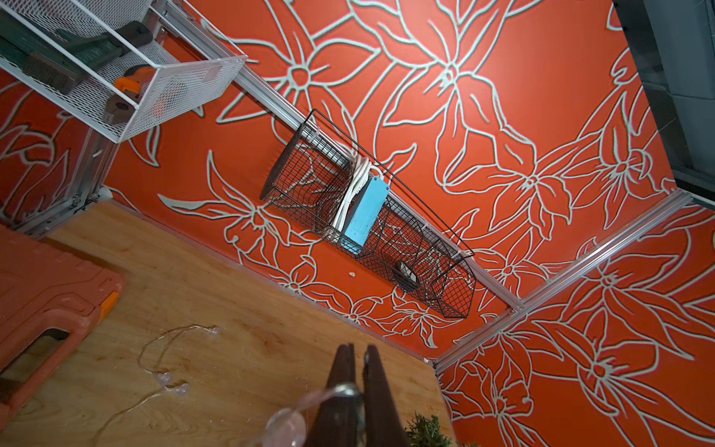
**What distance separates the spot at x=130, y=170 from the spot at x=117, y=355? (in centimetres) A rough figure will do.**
They're about 35 cm apart.

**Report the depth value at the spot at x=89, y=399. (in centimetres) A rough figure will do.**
Roughly 34 cm from the viewpoint.

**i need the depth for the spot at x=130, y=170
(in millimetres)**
The camera is 539 mm from the spot at x=130, y=170.

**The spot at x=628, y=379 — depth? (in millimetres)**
The spot at x=628, y=379 sits about 643 mm away.

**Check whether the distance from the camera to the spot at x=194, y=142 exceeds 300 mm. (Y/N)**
Y

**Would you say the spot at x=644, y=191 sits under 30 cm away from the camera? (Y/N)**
N

